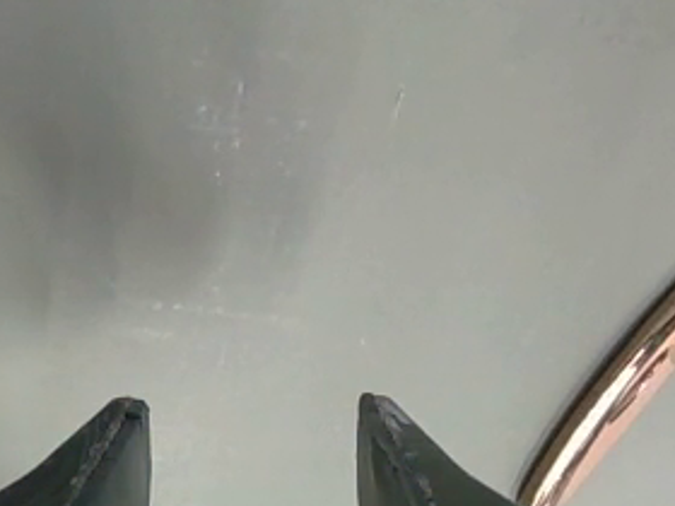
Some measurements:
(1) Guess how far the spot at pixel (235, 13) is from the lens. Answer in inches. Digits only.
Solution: 6
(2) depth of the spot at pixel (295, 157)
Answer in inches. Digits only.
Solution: 6
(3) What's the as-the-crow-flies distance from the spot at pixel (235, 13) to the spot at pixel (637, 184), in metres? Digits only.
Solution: 0.10
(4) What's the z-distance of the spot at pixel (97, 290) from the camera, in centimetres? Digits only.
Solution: 16
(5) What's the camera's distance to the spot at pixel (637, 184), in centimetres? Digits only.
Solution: 21
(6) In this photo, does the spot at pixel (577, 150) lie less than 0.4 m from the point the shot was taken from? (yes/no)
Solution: yes
